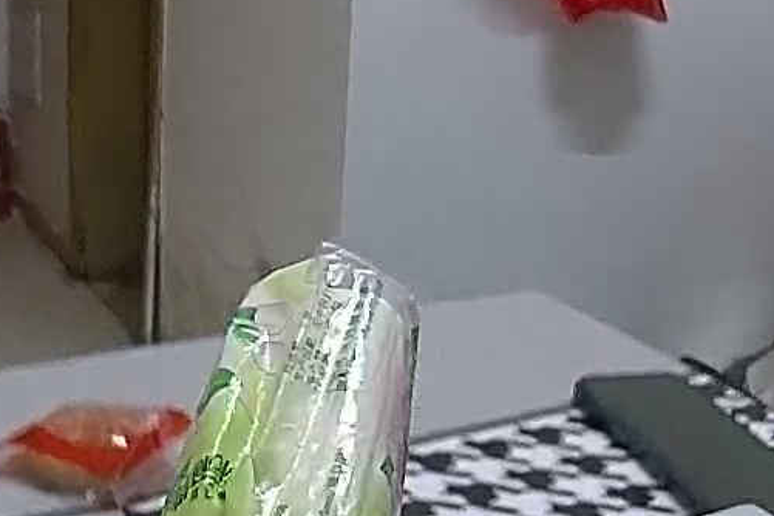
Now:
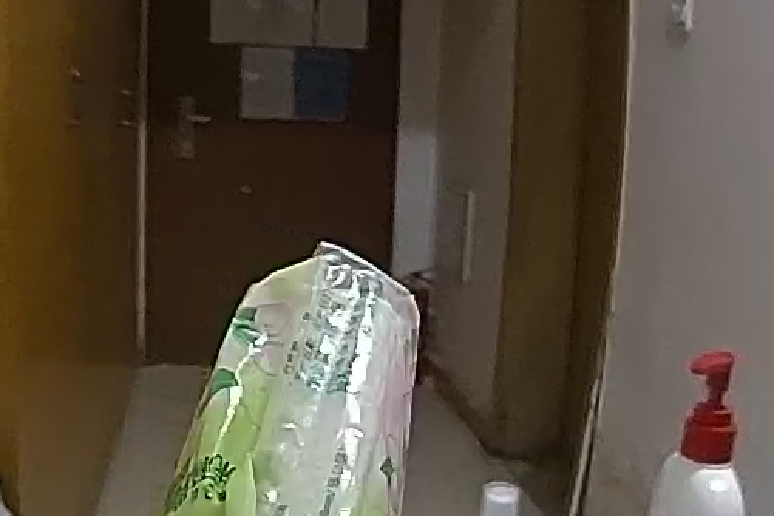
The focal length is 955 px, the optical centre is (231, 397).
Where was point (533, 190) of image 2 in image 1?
[92, 3]
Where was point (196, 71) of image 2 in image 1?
out of view
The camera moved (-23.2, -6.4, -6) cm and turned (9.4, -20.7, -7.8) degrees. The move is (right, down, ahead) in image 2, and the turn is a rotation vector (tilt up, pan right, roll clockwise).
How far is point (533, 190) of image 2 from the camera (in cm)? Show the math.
In image 1: (92, 3)
Lens distortion: too large to triangulate
Depth ≈ 278.0 cm
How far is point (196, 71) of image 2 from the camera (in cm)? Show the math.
In image 1: out of view, so can't triangulate
Depth ≈ 375.6 cm
